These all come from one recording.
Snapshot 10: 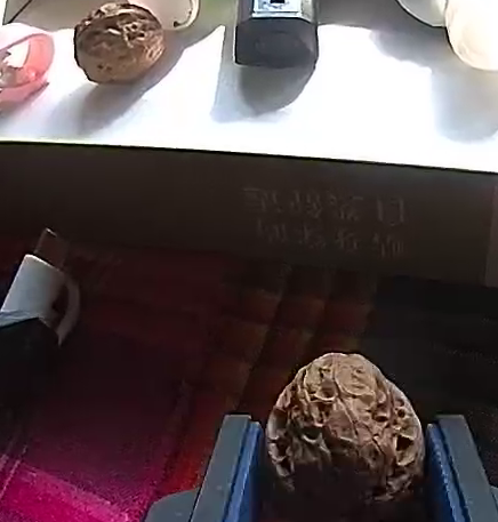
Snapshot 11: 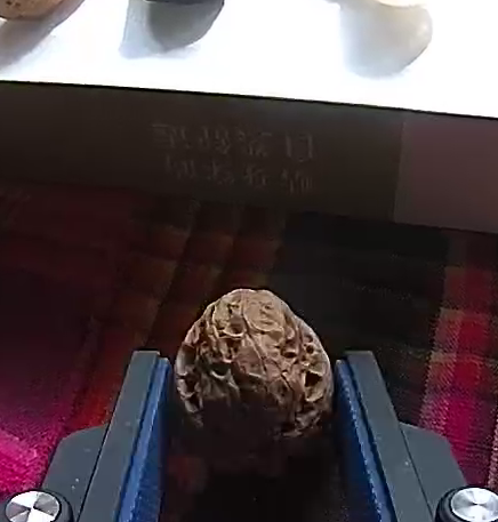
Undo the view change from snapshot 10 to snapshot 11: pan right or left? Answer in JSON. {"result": "left"}
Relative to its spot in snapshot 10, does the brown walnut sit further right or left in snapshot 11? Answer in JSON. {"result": "left"}
